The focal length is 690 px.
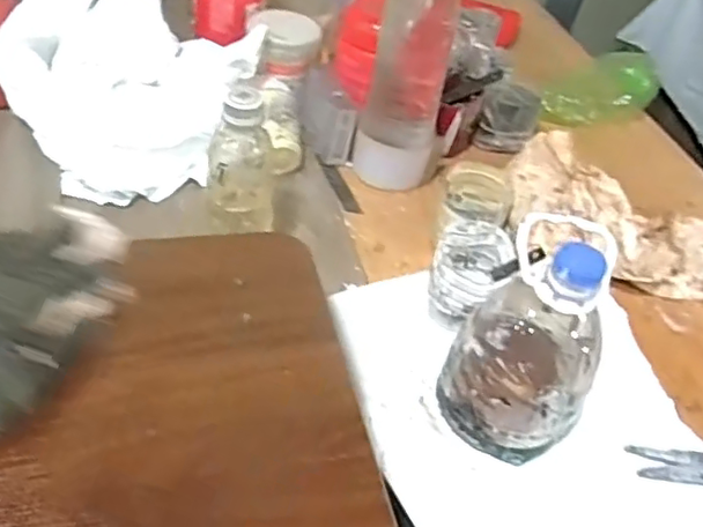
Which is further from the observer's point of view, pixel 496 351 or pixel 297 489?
pixel 496 351

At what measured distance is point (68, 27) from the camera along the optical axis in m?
0.687

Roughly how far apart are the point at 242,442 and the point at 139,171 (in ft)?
1.164

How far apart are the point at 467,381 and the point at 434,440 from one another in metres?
0.061

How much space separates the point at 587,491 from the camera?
0.503 m

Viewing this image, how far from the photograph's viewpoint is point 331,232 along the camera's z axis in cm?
66.4

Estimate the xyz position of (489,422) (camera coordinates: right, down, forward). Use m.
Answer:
(0.097, 0.113, 0.492)

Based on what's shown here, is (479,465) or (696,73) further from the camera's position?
(696,73)

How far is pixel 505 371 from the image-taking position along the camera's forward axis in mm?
460

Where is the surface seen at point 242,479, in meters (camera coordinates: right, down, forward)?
(-0.057, 0.113, 0.356)

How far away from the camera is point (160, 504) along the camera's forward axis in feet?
1.125

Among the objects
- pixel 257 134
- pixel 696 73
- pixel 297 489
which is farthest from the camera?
pixel 696 73

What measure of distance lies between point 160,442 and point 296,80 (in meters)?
0.495

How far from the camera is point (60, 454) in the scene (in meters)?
0.350

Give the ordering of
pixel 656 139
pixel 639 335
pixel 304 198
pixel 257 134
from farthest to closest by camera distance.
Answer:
pixel 656 139
pixel 304 198
pixel 639 335
pixel 257 134

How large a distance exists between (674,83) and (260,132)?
106.2cm

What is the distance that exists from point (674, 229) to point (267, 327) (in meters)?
0.454

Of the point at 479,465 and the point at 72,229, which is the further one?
the point at 479,465

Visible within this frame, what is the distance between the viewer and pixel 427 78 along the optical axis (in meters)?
0.635

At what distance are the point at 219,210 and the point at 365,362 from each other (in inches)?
6.84

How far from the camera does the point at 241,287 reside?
17.87 inches

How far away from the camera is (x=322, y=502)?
13.71 inches

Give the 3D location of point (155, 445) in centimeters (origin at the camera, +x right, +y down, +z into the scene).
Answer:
(-10.6, 9.8, 36.5)
